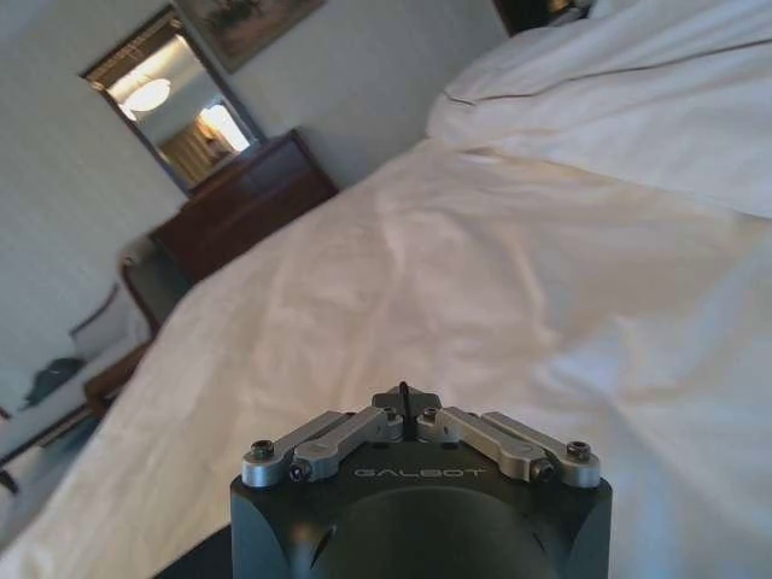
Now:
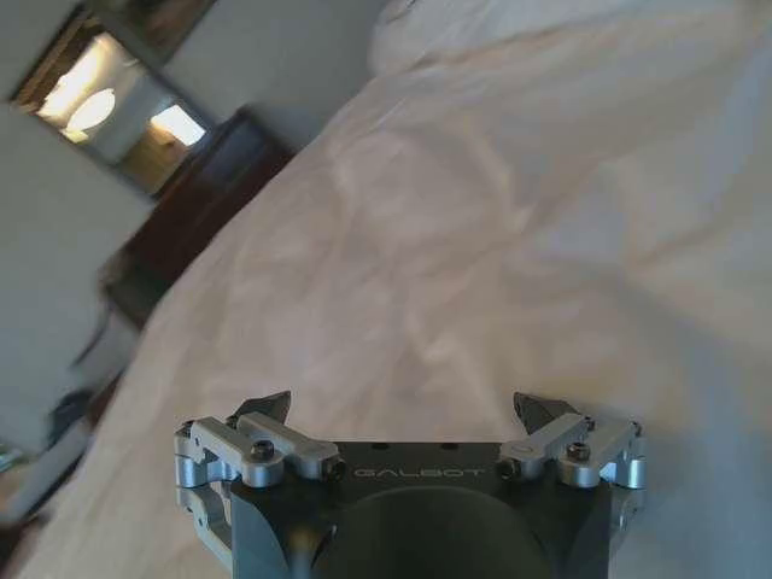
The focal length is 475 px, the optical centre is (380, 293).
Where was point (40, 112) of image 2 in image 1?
[109, 91]
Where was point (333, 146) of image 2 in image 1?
[383, 201]
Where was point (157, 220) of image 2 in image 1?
[189, 214]
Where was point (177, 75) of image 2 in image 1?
[240, 86]
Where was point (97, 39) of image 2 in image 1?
[173, 39]
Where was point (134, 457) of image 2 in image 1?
[165, 444]
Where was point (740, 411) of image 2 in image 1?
[669, 518]
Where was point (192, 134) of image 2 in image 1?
[240, 141]
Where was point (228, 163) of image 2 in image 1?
[268, 176]
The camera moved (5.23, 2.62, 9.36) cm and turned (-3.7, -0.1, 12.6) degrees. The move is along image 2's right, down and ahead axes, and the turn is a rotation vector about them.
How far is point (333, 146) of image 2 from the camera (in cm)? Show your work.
Same point in image 1: (383, 201)
Lens distortion: small
Without the rotation = (383, 201) rotated by (3.7, 0.1, -12.6) degrees = (360, 170)
Shift in x = 360 - 333 = 27 px
Pixels from centre = 360 - 380 = -20 px
Depth = (focal length · move right - pixels from centre · move ahead) / shift = (475 · 5.23 - (-20) · 9.36) / 27 = (2484.25 - (-187.2)) / 27 = 2671.45 / 27 = 98.9 cm
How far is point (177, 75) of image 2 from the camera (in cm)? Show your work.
Same point in image 1: (240, 86)
Lens distortion: small
Without the rotation = (240, 86) rotated by (3.7, 0.1, -12.6) degrees = (191, 86)
Shift in x = 191 - 177 = 14 px
Pixels from centre = 191 - 380 = -189 px
Depth = (focal length · move right - pixels from centre · move ahead) / shift = (475 · 5.23 - (-189) · 9.36) / 14 = (2484.25 - (-1769.04)) / 14 = 4253.29 / 14 = 303.8 cm
